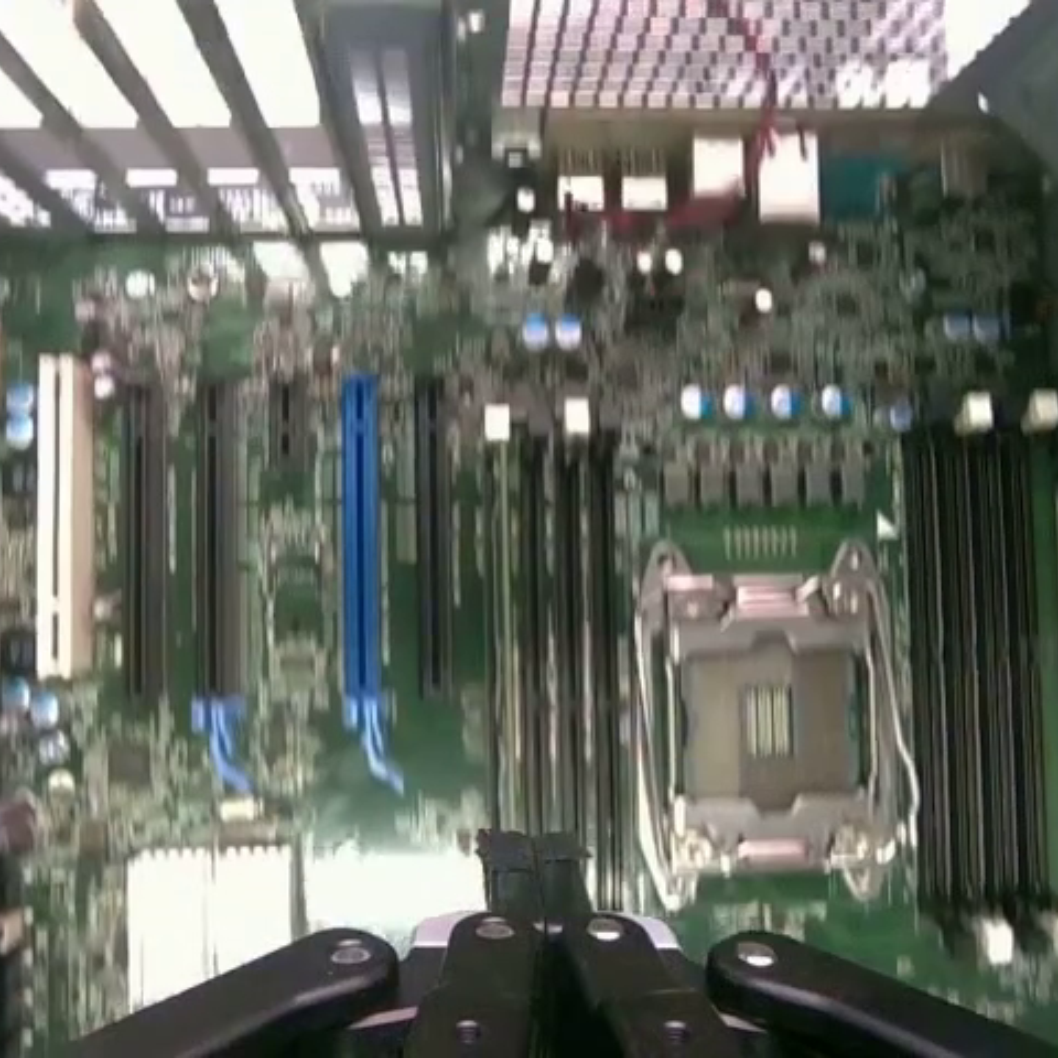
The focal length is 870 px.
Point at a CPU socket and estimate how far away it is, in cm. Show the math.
Position in the image: (768, 732)
Opposite edges: (765, 576), (778, 871)
Span in the image = sqrt((778 - 765)^2 + (871 - 576)^2) = 295 px
Actual span ≈ 8.5 cm
Distance from the camera = focal length * actual span / span in the image = 870 * 8.5 / 295 = 25.1 cm
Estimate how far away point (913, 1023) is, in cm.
8.0
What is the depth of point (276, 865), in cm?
24.0
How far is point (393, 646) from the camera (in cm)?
24.8
